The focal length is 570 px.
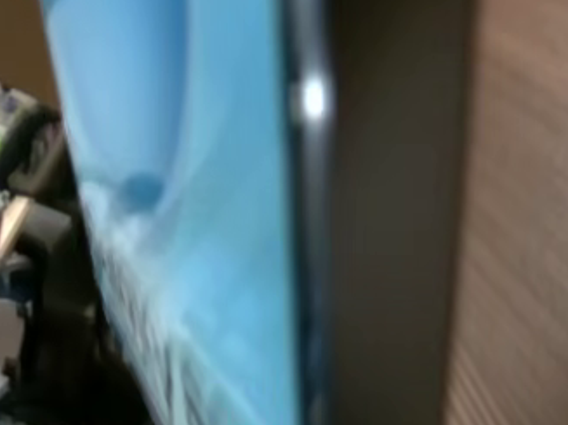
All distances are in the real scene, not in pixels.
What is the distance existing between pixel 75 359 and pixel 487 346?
0.973 feet

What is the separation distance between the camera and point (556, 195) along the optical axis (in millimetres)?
303

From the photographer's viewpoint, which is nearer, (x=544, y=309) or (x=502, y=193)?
(x=544, y=309)

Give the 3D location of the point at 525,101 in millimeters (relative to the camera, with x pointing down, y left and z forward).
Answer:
(-62, -134, 341)

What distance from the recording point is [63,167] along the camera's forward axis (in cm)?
197.6

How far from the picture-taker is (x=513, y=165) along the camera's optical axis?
329 millimetres

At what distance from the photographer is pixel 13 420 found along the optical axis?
0.388m

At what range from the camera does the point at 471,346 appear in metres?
0.303

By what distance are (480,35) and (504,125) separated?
80 millimetres

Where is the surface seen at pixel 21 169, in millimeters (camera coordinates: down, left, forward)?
(-161, 962, 1963)

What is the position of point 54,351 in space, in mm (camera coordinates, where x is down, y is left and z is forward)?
(106, 174, 406)

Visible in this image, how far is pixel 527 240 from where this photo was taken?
30.4 centimetres

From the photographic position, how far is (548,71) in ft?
1.112

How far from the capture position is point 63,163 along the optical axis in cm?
196.5

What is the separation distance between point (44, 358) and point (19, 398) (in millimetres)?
33

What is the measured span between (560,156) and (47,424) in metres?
0.382

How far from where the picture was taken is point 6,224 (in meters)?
2.547

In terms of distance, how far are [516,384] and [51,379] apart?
0.306m

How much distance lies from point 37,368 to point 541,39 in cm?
39.1
